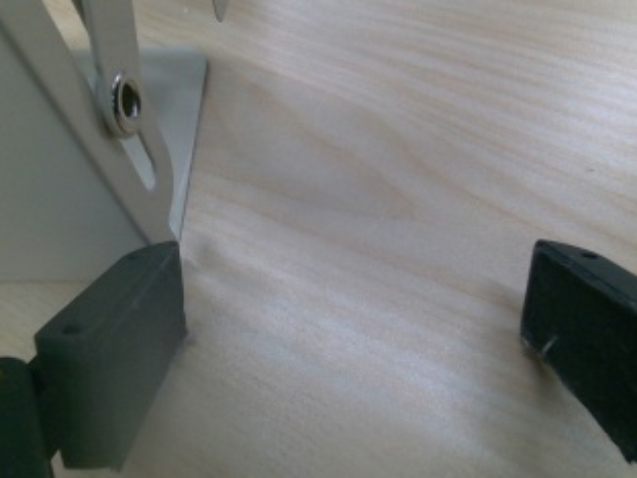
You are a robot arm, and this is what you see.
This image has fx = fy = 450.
range the surface at column 462, row 254 to the surface at column 86, row 303 = 9 centimetres.
range the surface at column 297, row 262 to the surface at column 531, row 295 = 5 centimetres.
measured depth of the surface at column 115, row 432 = 6 centimetres.
further back: the surface at column 188, row 327 or the surface at column 421, row 139 = The surface at column 421, row 139.
depth of the surface at column 531, row 295 = 9 centimetres.
the surface at column 297, row 262 observed depth = 11 centimetres.
depth to the surface at column 462, row 254 = 11 centimetres.
the surface at column 86, row 303 depth (from camera) = 6 centimetres.
